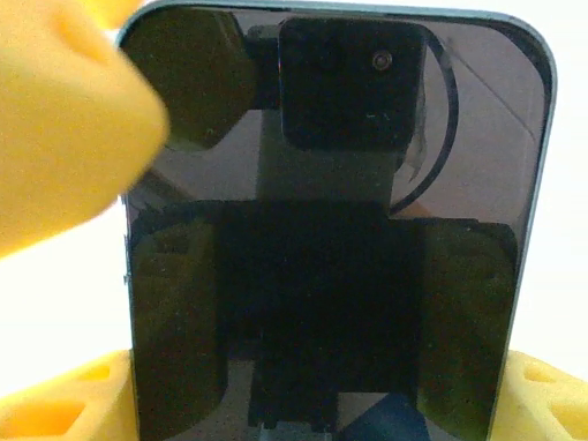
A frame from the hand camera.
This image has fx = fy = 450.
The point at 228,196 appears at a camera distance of eight centimetres.
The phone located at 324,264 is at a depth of eight centimetres.
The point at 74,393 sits eight centimetres from the camera.
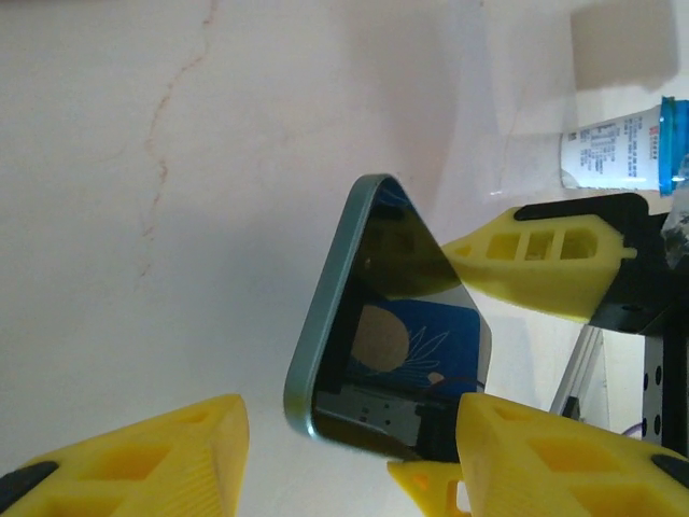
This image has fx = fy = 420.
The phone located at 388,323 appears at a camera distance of thirteen centimetres.
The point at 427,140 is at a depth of twenty-five centimetres.
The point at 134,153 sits twelve centimetres from the camera.
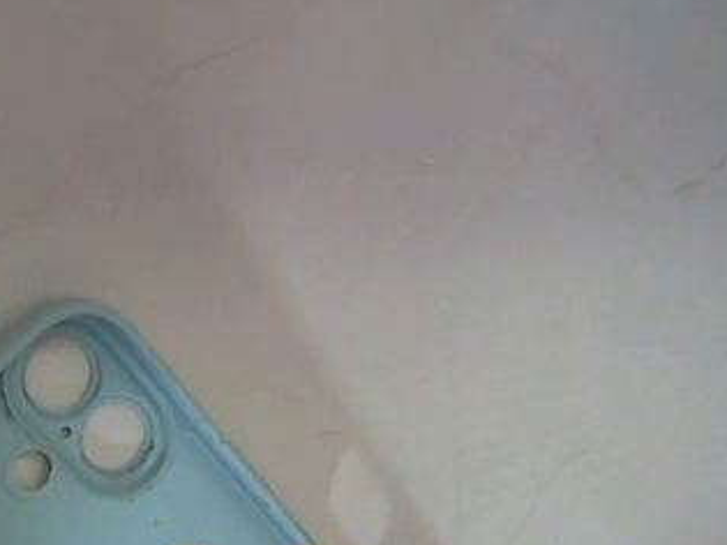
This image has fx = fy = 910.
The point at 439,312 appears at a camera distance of twenty-three centimetres.
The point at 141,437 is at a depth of eighteen centimetres.
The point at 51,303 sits seventeen centimetres from the camera.
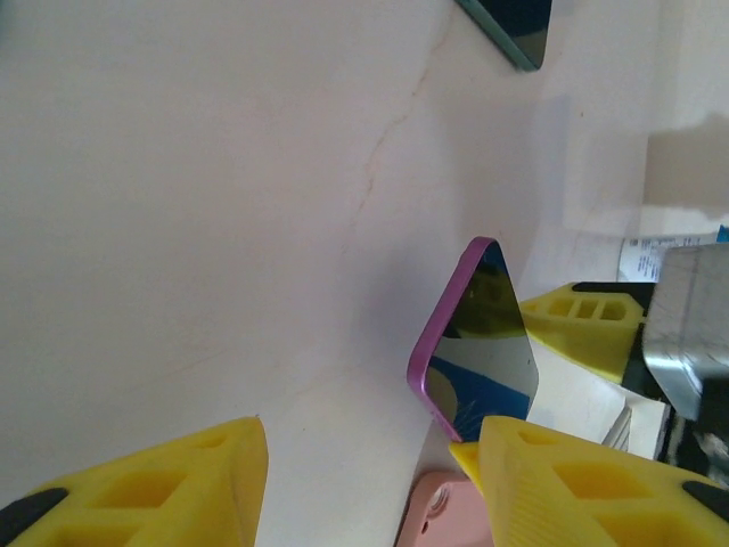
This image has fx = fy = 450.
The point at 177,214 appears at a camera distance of thirteen centimetres.
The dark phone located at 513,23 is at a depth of twenty-five centimetres.
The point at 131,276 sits twelve centimetres from the camera.
